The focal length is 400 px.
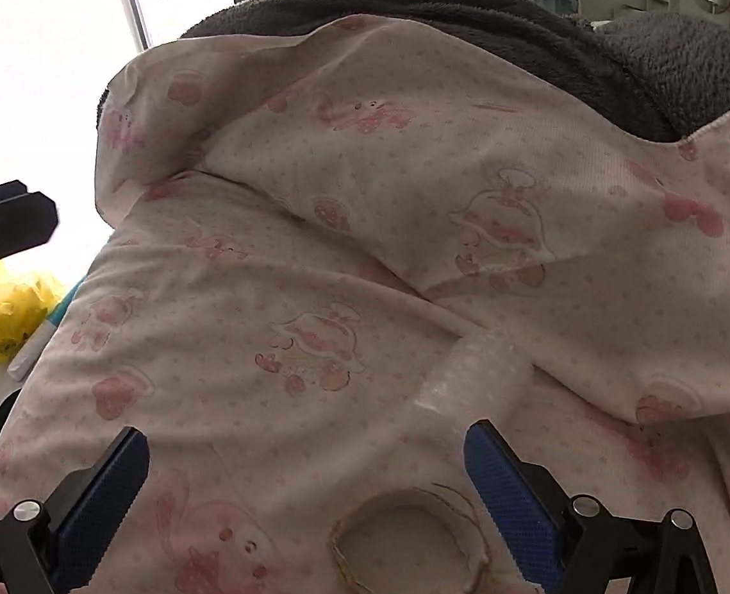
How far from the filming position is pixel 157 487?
12.9 centimetres

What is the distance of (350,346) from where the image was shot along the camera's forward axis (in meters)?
0.19

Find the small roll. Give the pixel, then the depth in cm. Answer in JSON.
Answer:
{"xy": [473, 381], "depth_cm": 14.8}

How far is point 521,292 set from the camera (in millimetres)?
182

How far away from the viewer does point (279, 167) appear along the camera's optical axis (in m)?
0.25

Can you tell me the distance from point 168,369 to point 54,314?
925 millimetres

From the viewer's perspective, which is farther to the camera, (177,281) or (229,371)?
(177,281)

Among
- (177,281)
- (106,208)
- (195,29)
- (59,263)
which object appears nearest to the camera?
(177,281)

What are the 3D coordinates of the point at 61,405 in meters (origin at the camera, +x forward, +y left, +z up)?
(0.155, 0.157, -0.057)

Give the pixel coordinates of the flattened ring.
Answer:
(409, 554)

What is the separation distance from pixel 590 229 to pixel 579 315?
0.04m

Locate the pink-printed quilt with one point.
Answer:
[371, 278]

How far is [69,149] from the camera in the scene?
3.836ft

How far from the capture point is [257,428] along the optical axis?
156 millimetres

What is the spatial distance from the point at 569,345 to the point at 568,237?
0.05 meters

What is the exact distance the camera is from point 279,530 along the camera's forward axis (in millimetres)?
122

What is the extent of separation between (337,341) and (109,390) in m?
0.12

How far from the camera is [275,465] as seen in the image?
0.14 meters

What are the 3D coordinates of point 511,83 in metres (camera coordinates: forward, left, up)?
(0.222, -0.102, 0.140)

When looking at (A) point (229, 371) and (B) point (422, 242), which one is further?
(B) point (422, 242)
